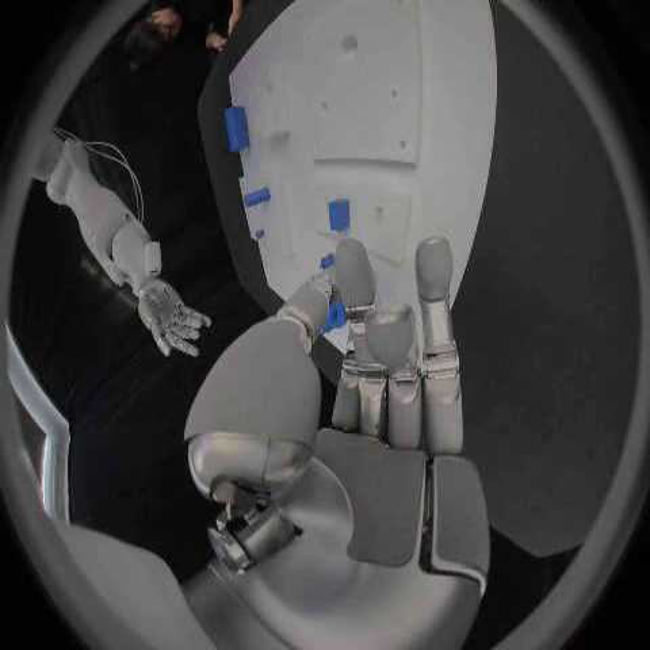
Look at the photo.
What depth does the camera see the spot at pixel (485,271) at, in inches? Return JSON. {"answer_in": 4.2}
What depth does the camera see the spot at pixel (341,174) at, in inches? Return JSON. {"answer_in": 6.1}
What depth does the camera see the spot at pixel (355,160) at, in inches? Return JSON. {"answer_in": 5.5}
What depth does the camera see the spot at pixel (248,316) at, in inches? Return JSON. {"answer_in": 39.3}
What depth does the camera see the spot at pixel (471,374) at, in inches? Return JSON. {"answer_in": 5.9}
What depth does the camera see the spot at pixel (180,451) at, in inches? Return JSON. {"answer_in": 21.8}
